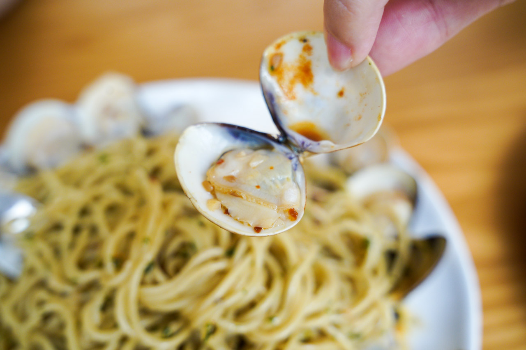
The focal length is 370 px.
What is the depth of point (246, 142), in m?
0.119
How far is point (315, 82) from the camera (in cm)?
11.5
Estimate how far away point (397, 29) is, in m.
0.127
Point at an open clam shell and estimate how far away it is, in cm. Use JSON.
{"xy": [208, 155], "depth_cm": 11.2}
